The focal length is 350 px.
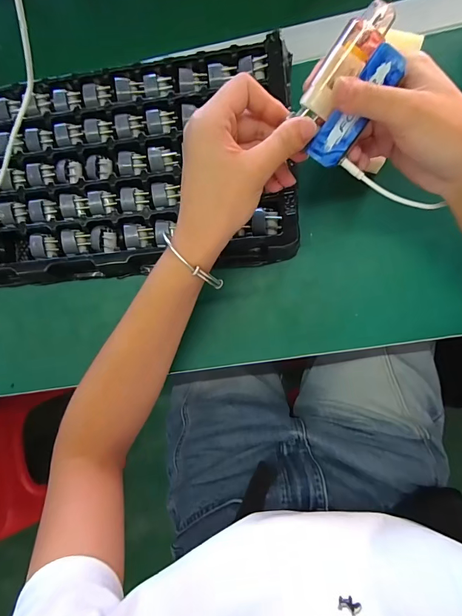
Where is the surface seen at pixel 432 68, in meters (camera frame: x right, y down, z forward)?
(0.138, -0.164, 0.244)

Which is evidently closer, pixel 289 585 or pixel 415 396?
pixel 289 585

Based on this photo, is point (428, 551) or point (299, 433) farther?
point (299, 433)

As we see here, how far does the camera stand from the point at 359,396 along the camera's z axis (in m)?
0.48

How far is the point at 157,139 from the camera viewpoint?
0.35m

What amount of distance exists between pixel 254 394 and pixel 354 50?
419 mm

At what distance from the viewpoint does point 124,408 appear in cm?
32.3

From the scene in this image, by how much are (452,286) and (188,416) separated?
378 millimetres

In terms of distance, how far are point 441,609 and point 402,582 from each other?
0.03m

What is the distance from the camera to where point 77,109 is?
0.36 meters

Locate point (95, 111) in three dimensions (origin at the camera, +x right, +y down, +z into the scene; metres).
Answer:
(-0.138, -0.200, 0.357)

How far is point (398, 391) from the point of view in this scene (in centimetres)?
47.0

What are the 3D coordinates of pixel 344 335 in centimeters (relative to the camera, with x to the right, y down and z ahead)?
(11.3, 2.7, 35.2)

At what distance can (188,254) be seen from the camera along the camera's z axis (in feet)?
0.88

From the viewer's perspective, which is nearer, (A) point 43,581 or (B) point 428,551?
(A) point 43,581

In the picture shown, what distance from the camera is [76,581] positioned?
0.23 meters

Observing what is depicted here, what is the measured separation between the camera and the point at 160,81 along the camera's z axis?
1.162 feet

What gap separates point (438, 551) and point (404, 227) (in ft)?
0.87

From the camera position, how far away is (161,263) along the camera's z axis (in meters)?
0.29

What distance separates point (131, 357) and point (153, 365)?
2.7cm

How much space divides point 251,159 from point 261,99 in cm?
4.8

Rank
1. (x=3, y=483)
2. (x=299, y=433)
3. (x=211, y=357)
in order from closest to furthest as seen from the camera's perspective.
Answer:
1. (x=211, y=357)
2. (x=299, y=433)
3. (x=3, y=483)

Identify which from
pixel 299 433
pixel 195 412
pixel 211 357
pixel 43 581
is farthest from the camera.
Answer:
pixel 195 412
